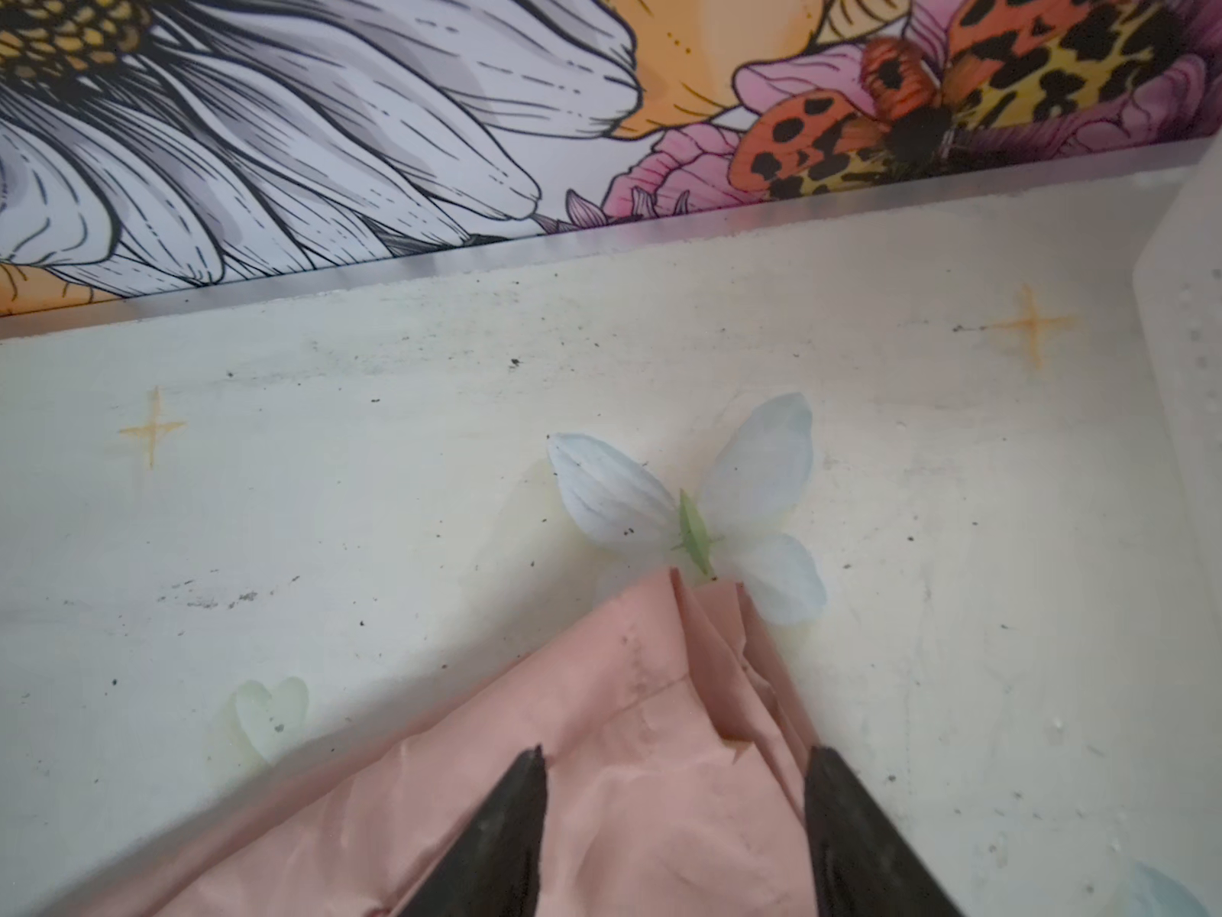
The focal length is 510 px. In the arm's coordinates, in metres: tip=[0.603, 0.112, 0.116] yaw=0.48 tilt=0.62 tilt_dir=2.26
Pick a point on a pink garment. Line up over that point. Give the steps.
Pink garment: pixel (657, 701)
Spot straight below the gripper: (709, 666)
Error right in the picture ≈ -0.015 m
Error up in the picture ≈ -0.006 m
Picture right, in the arm's axes = (cos(yaw), sin(yaw)) = (cos(0.48), sin(0.48)) = (0.887, 0.462)
Picture up, in the arm's axes = (-sin(yaw), cos(yaw)) = (-0.462, 0.887)
Move = error right × picture right + error up × picture up = -0.015 × (0.887, 0.462) + (-0.006) × (-0.462, 0.887) = (-0.011, -0.012) m
Target = tip + move = (0.603, 0.112) + (-0.011, -0.012) = (0.592, 0.100) m
Distance to move = √((-0.011)² + (-0.012)²) = 0.016 m
Lined up to begin with (within 0.02 m)? 0.016 < 0.02, so yes
